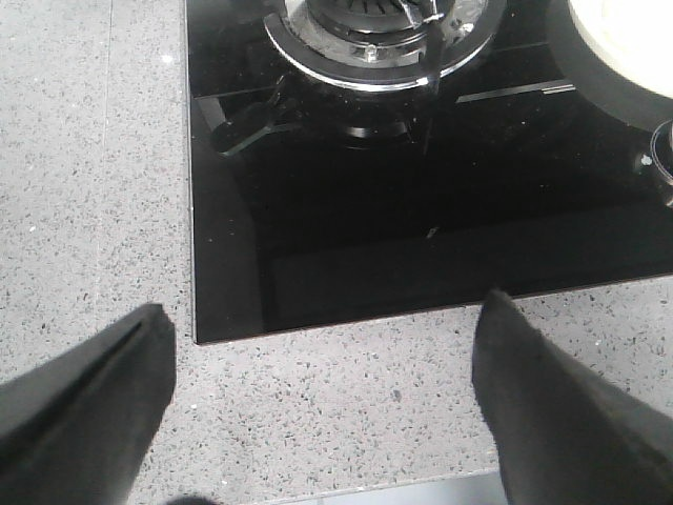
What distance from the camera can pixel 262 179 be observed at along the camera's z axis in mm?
340

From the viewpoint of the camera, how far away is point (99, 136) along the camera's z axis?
1.203 feet

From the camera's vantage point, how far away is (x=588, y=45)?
0.365 m

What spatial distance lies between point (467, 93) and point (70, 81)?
291 millimetres

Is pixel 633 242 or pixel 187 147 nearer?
pixel 633 242

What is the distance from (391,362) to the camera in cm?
28.8

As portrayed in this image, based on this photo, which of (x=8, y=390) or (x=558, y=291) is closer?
(x=8, y=390)

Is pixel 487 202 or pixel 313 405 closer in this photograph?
pixel 313 405

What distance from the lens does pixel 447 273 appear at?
0.999 ft

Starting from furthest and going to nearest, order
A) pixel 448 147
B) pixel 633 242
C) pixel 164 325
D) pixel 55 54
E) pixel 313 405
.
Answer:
pixel 55 54, pixel 448 147, pixel 633 242, pixel 313 405, pixel 164 325

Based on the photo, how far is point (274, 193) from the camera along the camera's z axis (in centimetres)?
33.5

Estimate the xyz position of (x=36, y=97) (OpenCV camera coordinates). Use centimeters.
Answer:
(-22.3, -9.8, 38.5)

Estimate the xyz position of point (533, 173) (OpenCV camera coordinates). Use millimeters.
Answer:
(124, -35, 326)

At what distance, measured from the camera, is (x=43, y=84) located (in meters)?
0.390

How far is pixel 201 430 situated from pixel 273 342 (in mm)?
60

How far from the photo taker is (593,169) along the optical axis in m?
0.324

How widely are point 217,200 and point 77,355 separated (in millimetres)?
260

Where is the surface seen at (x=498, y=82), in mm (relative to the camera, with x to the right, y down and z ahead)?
(111, -101, 357)

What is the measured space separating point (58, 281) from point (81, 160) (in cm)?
8.8

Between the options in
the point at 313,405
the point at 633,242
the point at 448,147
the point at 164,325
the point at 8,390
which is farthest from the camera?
the point at 448,147

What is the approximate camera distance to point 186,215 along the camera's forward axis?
1.101 feet

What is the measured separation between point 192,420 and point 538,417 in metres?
0.238

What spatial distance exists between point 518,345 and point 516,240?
227mm
